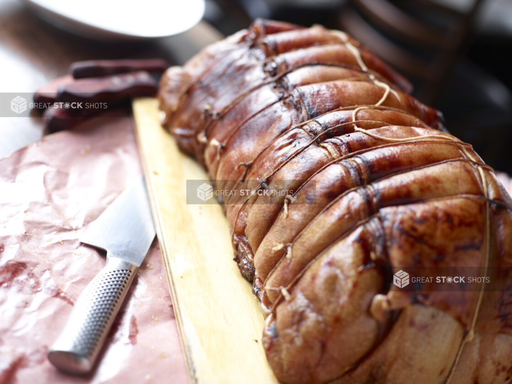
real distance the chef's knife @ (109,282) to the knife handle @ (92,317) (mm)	50
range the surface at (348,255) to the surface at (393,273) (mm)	43
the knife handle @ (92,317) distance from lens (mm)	647
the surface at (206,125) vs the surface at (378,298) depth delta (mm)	254
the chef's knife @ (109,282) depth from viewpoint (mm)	686
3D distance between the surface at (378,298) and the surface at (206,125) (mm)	356
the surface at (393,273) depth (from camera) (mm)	600
